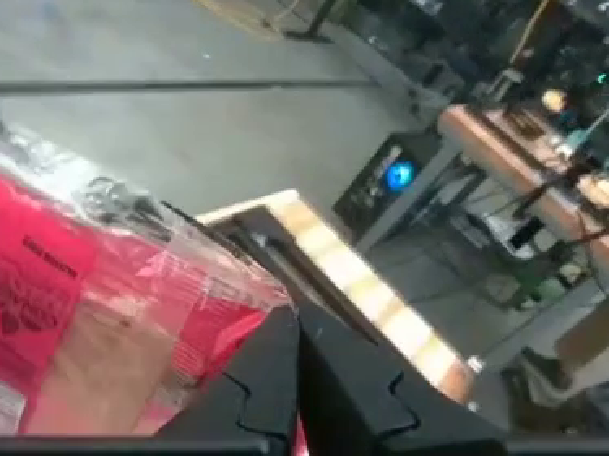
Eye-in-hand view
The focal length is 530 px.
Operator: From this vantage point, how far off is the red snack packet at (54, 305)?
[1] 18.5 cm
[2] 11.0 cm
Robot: [2]
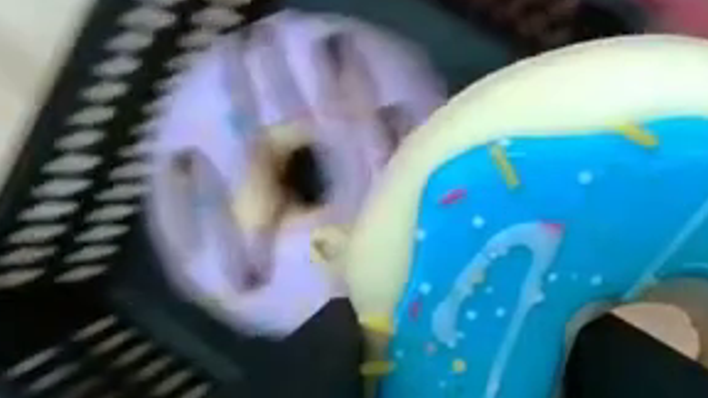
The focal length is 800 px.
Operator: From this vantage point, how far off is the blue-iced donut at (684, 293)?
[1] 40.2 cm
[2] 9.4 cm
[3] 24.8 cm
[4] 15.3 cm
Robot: [2]
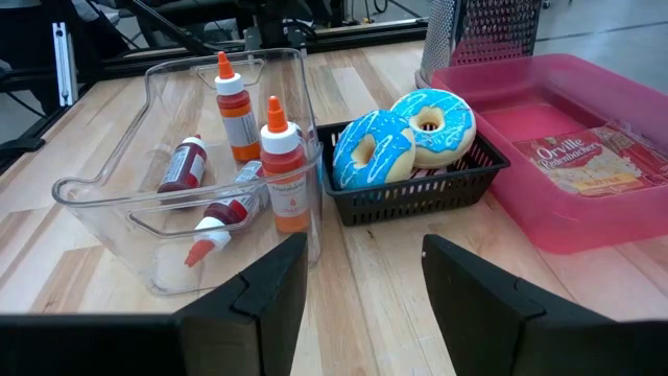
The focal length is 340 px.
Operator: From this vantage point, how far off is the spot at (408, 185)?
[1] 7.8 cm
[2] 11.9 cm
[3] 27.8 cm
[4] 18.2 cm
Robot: [3]
